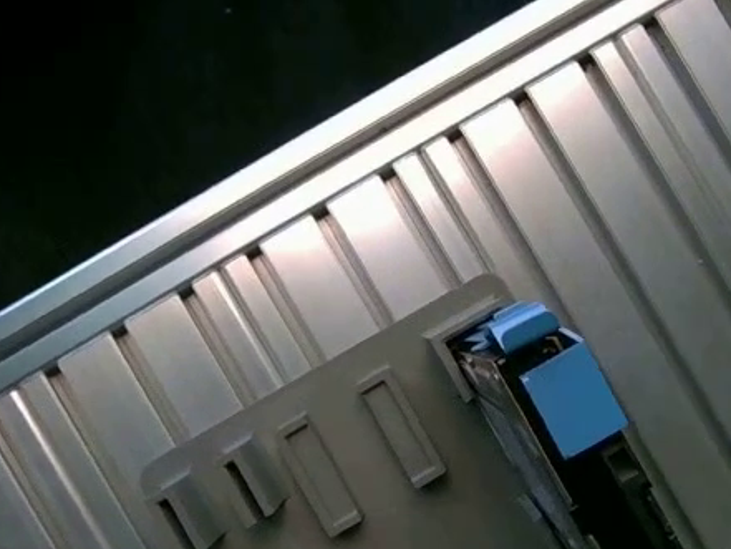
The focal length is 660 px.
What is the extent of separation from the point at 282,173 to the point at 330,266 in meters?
0.053

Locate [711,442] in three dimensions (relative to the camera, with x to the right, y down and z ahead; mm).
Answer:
(179, 86, 317)

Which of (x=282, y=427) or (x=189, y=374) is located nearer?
(x=282, y=427)

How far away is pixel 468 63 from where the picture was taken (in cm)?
34.1

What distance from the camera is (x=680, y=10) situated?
33.7 cm

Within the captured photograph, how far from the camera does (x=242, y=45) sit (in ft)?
3.920

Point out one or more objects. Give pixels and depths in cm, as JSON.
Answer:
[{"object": "blue-capped disk", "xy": [567, 398], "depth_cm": 17.1}]

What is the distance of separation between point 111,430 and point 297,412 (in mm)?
96

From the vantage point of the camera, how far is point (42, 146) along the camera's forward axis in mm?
1210

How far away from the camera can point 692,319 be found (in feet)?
1.061

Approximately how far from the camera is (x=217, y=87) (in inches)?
46.93

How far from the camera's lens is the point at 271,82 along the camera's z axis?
1185 mm

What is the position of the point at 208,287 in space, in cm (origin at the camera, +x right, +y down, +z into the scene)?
(-7.9, 0.7, 34.2)

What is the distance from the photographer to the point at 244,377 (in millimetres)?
337

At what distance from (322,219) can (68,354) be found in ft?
0.480

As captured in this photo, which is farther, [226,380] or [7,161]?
[7,161]

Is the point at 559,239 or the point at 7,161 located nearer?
the point at 559,239

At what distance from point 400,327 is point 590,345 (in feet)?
0.323
